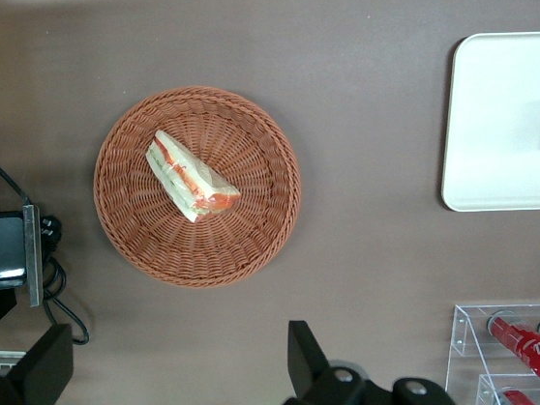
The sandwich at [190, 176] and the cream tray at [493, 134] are 18.1 inches apart.
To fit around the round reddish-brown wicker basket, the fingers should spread 11.6 inches.
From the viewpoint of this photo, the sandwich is 18.7 inches away.
